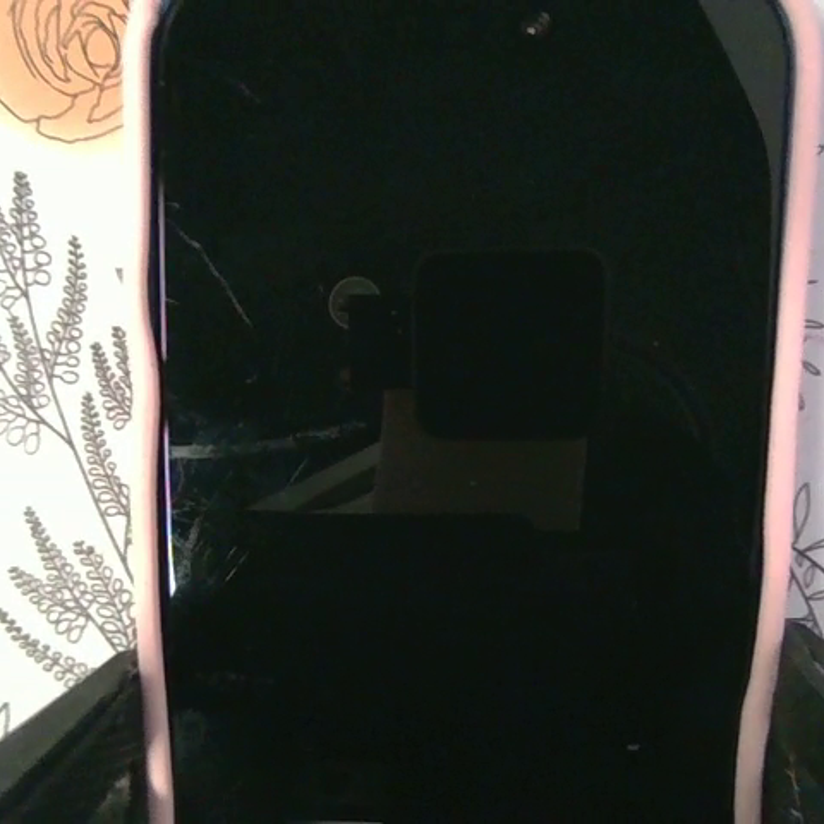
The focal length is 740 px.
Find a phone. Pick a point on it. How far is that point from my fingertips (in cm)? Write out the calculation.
Where the fingertips would meet: pixel (453, 681), depth ≈ 9.5 cm
Phone: pixel (469, 193), depth ≈ 8.7 cm
Ahead = object depth - fingertip depth = 8.7 - 9.5 = -0.8 cm
Right of the fingertips ≈ 0.2 cm
Down from the fingertips ≈ -6.0 cm
Total distance = sqrt(ahead^2 + right^2 + down^2) = sqrt((-0.8)^2 + 0.2^2 + (-6.0)^2) = 6.1 cm
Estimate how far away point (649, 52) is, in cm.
8.5
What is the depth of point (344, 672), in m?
0.09
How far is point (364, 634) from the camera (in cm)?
8.9
